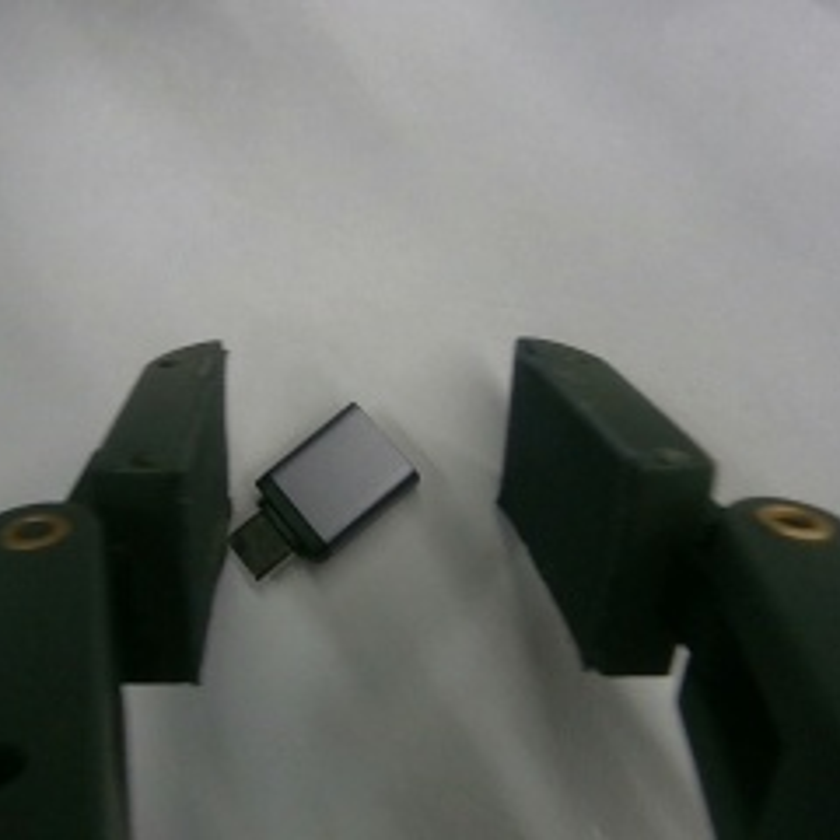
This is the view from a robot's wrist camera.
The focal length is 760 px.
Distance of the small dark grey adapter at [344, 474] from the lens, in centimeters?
10.5 centimeters.
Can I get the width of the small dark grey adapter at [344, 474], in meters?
0.014 meters.
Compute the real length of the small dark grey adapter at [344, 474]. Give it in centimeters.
2.7 centimeters.
